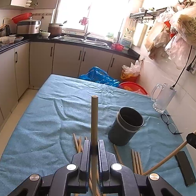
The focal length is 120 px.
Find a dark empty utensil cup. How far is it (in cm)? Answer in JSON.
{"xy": [125, 126], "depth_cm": 31.4}
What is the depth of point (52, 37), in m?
1.35
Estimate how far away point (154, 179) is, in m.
0.06
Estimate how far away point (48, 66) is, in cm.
145.0
